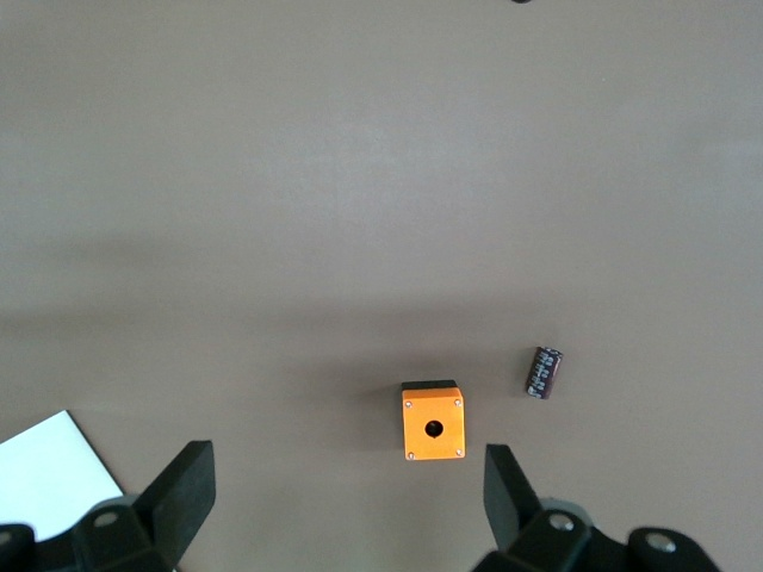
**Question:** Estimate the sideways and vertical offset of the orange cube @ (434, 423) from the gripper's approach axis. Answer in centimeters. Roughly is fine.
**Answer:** 8 centimeters right; 16 centimeters down

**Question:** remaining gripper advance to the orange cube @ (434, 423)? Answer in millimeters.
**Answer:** 393 millimeters

